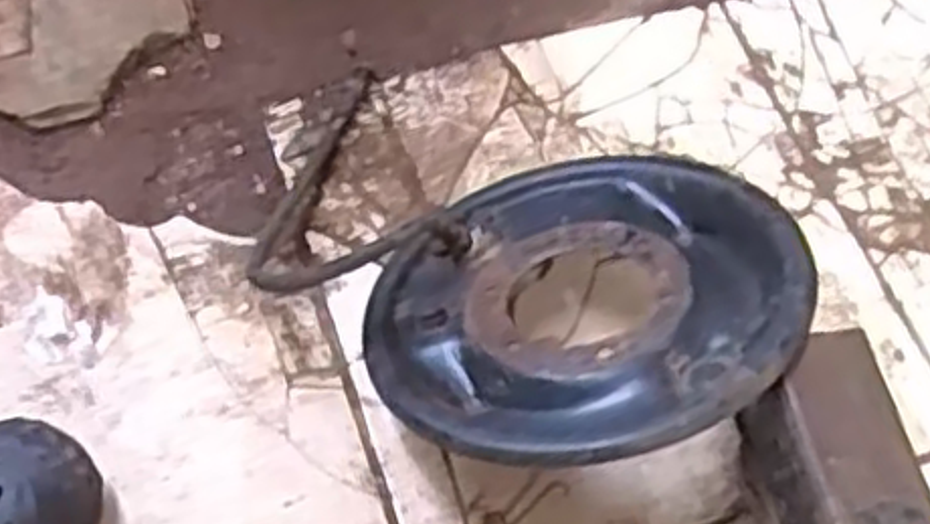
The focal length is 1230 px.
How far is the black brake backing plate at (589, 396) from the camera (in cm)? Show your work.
Edges: (365, 366), (812, 255)
True size: about 28.7 cm
Apparent size = sqrt((812 - 365)^2 + (366 - 255)^2) = 461 px
Depth = focal length * true size / apparent size = 1230 * 28.7 / 461 = 76.6 cm
